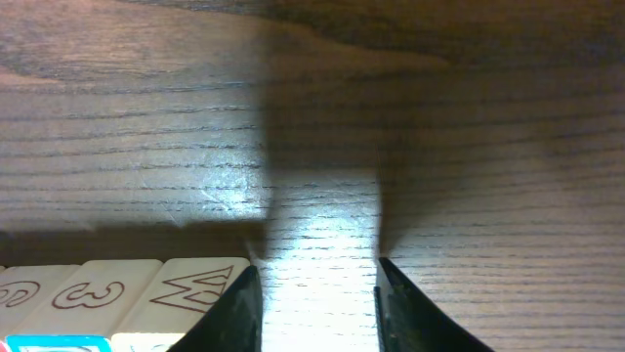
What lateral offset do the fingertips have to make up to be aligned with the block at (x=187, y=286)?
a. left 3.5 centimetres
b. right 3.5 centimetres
a. left 3.5 centimetres
